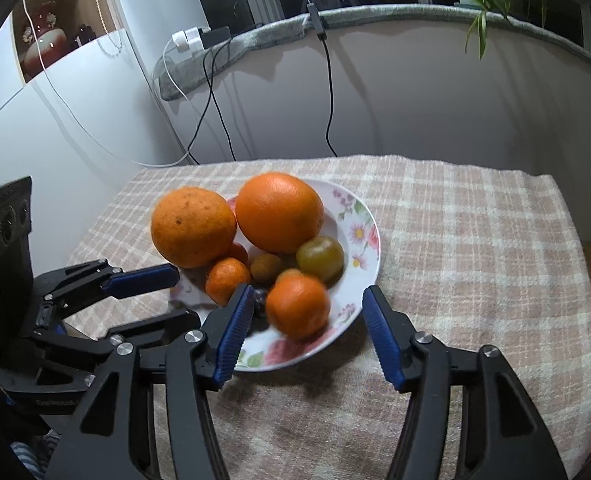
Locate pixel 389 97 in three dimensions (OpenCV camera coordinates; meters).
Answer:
(0.154, -0.235, 0.333)

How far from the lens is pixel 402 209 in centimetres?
21.8

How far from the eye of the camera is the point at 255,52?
0.345m

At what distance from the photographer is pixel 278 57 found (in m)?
0.344

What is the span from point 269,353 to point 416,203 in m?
0.187

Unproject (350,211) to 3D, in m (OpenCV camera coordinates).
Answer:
(0.045, -0.023, 0.195)

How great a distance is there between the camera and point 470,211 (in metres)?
0.189

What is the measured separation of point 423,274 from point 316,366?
0.342 feet

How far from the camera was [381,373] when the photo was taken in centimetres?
13.1

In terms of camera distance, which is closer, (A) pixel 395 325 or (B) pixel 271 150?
(A) pixel 395 325

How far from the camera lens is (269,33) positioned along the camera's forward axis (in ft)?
0.988

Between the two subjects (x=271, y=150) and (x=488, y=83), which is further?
(x=271, y=150)

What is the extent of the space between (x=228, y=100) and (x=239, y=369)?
0.515 meters

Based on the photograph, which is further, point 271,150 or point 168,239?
point 271,150

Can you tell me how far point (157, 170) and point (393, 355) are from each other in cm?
56.2

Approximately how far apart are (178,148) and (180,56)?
277 millimetres

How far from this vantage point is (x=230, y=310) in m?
0.097

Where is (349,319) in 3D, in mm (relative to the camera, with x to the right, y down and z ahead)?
(30, 45, 132)

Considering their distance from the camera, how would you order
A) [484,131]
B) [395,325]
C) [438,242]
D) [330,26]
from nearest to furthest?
[395,325], [438,242], [330,26], [484,131]

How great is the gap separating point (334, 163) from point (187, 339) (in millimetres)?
271

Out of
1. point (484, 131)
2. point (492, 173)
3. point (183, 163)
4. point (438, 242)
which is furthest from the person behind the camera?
point (183, 163)

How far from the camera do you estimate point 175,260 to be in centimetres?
17.1

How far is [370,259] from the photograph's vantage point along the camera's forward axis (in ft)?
0.517
